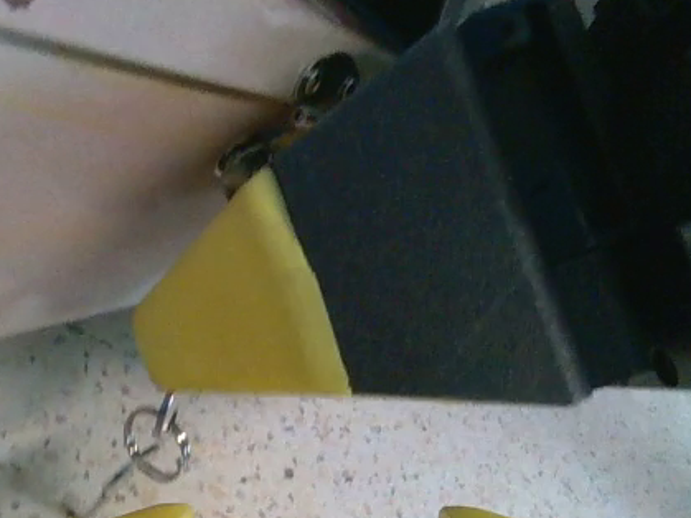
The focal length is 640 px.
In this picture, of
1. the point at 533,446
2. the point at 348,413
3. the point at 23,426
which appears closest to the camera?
the point at 23,426

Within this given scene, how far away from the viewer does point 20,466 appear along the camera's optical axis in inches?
5.31

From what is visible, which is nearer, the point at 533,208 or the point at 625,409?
the point at 533,208

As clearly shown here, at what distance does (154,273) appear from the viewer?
0.157m

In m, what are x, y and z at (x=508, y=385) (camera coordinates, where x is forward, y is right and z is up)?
(0.090, 0.023, -0.018)

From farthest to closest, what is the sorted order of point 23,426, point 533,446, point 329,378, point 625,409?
point 625,409, point 533,446, point 23,426, point 329,378

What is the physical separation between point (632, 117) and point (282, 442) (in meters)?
0.137

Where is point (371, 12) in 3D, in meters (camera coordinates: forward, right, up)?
(0.150, 0.006, 0.055)

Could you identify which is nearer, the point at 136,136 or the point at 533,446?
the point at 136,136

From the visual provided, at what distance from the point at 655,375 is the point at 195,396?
0.125 m

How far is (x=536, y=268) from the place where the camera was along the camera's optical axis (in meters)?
0.092

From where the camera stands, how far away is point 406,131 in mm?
94

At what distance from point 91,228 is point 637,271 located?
0.095m

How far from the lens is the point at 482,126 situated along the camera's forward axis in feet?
0.309

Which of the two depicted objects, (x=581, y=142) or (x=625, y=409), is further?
(x=625, y=409)

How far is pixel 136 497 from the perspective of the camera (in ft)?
0.489

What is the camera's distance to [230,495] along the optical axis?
0.168 meters

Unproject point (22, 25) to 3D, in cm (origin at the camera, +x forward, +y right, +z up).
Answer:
(7.4, -3.7, 2.7)

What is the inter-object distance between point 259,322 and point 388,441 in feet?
0.486

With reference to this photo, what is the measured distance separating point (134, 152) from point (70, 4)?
3.6cm

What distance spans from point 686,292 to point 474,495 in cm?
17.7

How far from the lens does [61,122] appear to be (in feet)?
0.302

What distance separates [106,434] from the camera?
154 millimetres
